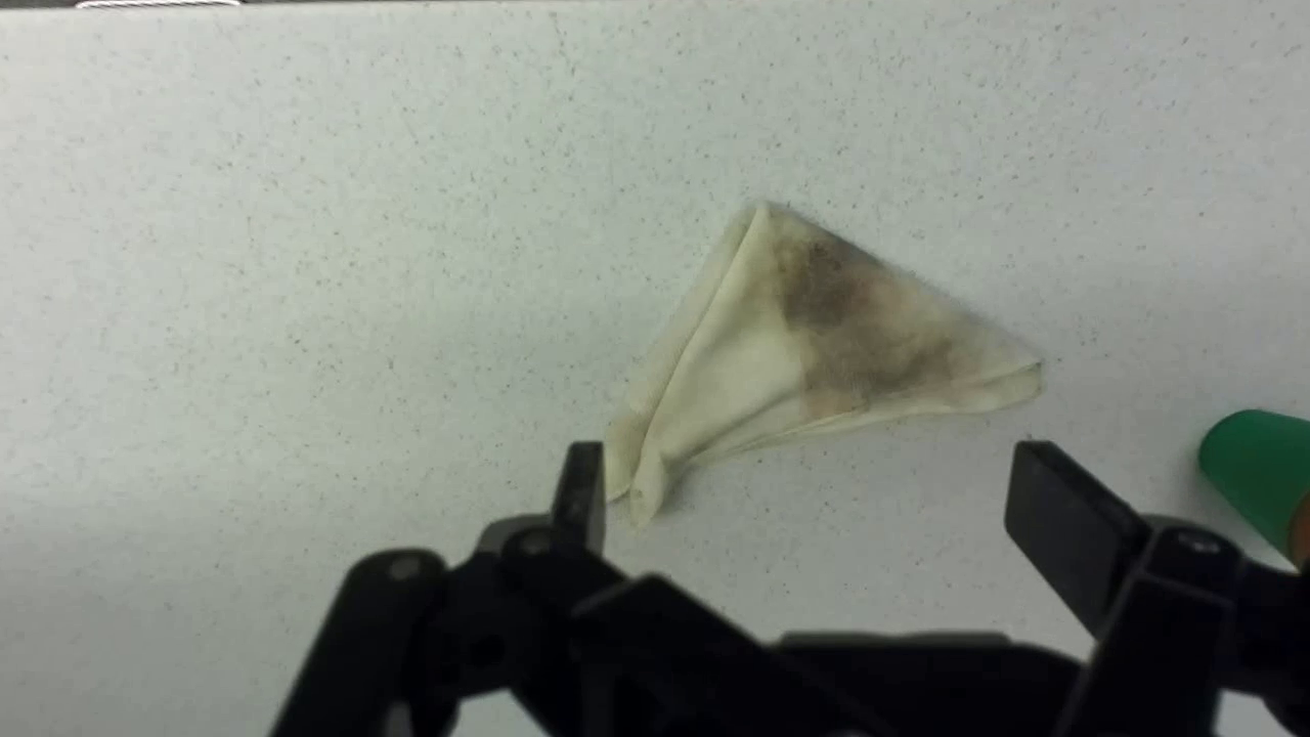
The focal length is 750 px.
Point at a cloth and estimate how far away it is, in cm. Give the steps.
Position in the image: (812, 344)
Endpoints: (751, 209), (824, 432)
Size in the image = √((824 - 751)² + (432 - 209)²) = 235 px
Real size ≈ 13.5 cm
Depth = focal length × real size / size in the image = 750 × 13.5 / 235 = 43.1 cm
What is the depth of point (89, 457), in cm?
43.0
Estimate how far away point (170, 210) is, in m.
0.38
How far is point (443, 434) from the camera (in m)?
0.43
